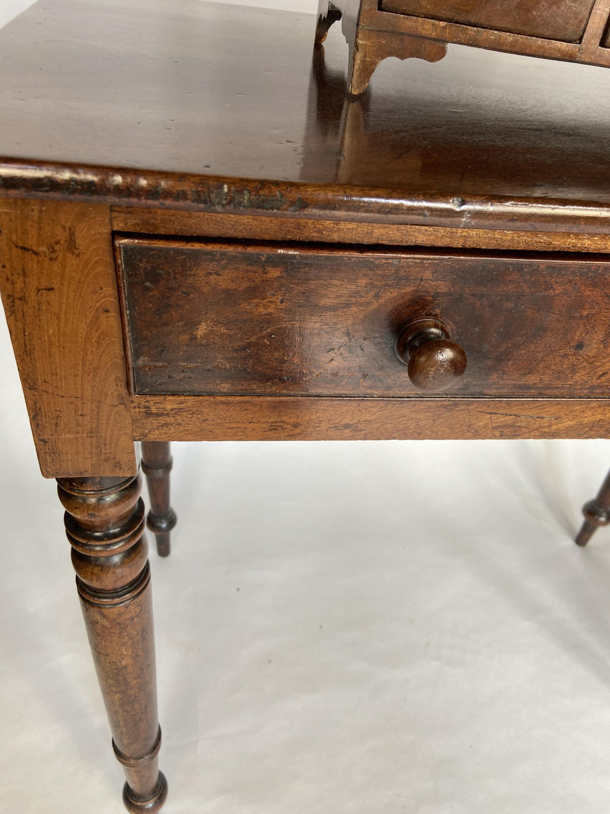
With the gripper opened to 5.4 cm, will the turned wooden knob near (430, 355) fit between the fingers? yes
